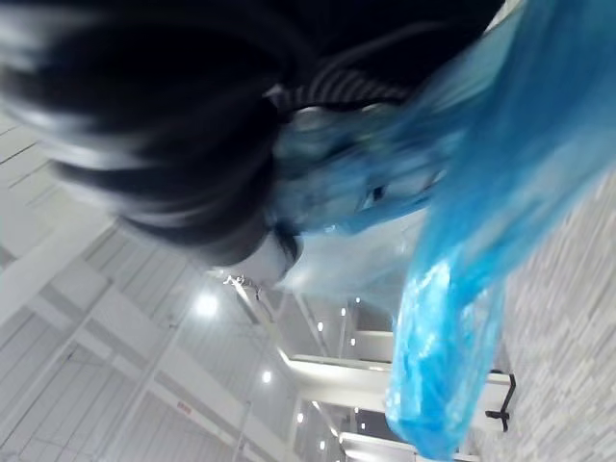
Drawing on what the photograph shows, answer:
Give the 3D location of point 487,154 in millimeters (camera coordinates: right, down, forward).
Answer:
(69, -31, 108)

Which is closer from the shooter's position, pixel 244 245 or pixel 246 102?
pixel 246 102

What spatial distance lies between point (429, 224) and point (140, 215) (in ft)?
0.354

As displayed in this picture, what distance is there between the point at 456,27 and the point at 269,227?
0.095m

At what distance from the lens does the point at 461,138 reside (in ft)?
0.367

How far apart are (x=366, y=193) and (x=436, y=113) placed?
0.040 m

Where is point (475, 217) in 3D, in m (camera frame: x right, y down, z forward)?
(0.069, -0.009, 0.115)

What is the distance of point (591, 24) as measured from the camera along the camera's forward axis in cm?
8.2

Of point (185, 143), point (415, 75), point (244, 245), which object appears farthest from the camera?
point (415, 75)

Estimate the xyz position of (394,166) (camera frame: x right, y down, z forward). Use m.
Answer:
(0.039, -0.030, 0.121)

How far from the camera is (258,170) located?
0.227ft

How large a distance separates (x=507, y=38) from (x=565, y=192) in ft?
0.184

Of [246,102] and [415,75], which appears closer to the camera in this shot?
[246,102]

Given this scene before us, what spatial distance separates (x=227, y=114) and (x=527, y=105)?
0.103 metres

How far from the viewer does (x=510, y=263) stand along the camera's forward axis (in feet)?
0.388

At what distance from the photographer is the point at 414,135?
0.378ft

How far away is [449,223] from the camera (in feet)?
0.391

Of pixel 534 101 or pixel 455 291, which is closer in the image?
pixel 534 101

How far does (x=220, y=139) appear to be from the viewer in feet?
0.175

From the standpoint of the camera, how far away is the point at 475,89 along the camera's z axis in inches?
4.05

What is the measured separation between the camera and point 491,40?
0.094m

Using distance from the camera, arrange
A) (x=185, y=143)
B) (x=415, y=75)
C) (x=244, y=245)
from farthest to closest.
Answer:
(x=415, y=75) > (x=244, y=245) > (x=185, y=143)

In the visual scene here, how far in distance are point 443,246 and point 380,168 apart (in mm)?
42
